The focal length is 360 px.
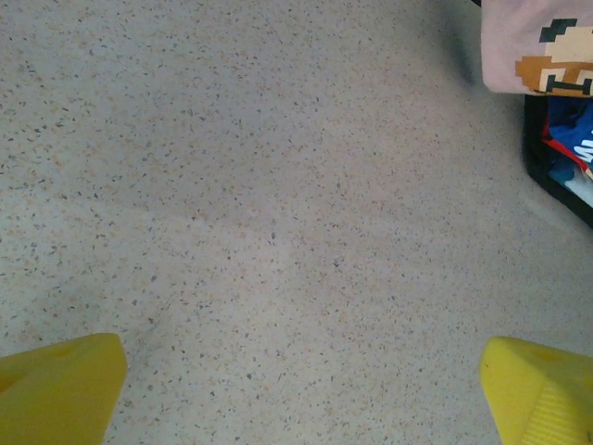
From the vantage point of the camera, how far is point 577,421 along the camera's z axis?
6.3cm

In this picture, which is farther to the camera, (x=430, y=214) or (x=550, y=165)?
(x=550, y=165)

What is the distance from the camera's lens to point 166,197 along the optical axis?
250mm

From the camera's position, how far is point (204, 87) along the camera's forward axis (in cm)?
28.1

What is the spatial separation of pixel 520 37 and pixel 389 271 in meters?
0.285

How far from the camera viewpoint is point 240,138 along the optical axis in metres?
0.288

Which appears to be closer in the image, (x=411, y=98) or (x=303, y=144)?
(x=303, y=144)

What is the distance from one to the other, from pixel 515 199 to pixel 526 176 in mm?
57

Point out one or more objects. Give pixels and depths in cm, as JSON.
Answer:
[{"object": "pink shirt", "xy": [542, 46], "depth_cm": 36.7}, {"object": "blue cloth", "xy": [570, 148], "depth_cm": 45.9}]

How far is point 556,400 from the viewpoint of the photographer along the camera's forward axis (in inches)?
2.66

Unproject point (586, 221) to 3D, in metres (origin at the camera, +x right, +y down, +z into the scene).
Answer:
(0.463, -0.001, 0.570)

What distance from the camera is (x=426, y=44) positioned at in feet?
1.476

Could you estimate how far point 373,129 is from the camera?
370mm

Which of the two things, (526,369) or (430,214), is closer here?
(526,369)

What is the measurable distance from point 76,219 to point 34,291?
4.6cm

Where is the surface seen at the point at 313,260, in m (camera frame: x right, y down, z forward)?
(0.014, 0.032, 0.301)

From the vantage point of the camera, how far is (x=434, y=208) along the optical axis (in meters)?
0.394

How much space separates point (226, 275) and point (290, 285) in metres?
0.053
